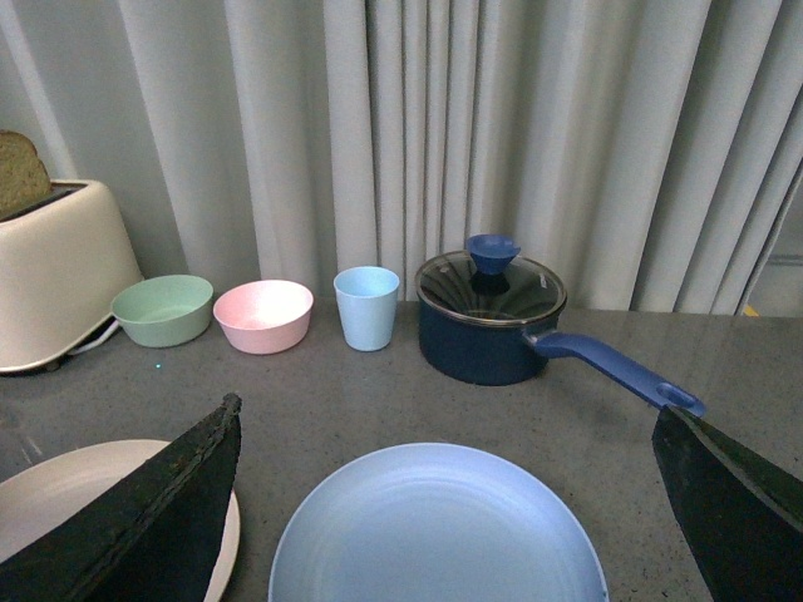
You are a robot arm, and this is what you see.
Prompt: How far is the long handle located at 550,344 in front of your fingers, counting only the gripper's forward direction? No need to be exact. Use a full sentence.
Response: Along where the gripper points, the separation between its tips and the long handle located at 550,344 is 32 centimetres.

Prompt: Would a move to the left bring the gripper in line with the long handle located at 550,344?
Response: no

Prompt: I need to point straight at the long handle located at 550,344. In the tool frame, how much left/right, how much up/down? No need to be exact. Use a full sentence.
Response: In the gripper's frame, pointing the fingers straight at the long handle located at 550,344 calls for a shift of 13 centimetres right and 20 centimetres down.

